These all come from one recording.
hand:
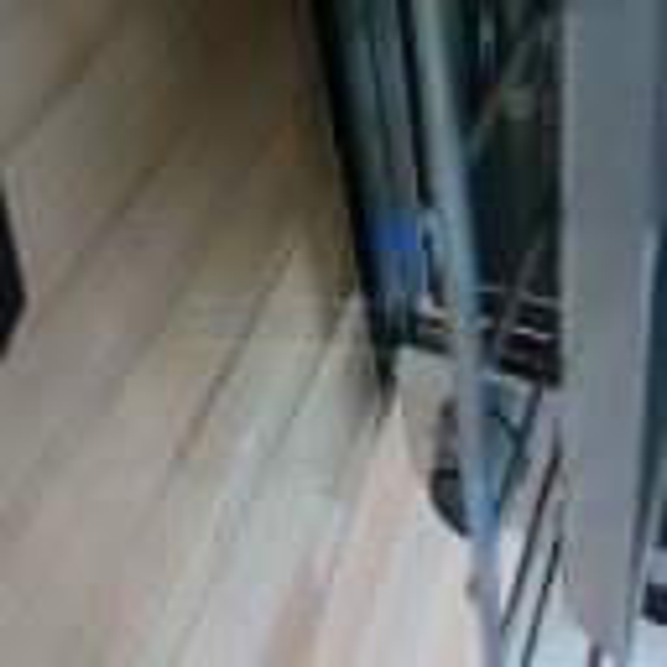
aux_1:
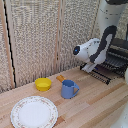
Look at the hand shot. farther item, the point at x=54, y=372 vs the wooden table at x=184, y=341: wooden table at x=184, y=341
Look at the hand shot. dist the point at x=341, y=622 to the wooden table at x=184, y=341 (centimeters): 16
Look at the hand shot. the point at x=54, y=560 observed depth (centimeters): 14
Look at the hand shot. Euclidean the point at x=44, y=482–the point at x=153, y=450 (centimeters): 3
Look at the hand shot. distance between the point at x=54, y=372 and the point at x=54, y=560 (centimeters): 3
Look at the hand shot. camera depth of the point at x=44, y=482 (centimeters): 13
